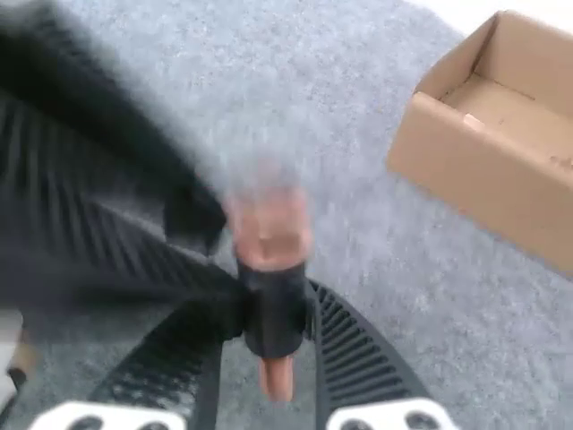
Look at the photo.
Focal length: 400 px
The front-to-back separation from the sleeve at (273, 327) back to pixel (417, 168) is 18 cm.
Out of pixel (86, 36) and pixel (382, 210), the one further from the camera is pixel (86, 36).
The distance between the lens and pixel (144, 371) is 9 cm.
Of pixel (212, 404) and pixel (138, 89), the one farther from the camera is pixel (138, 89).
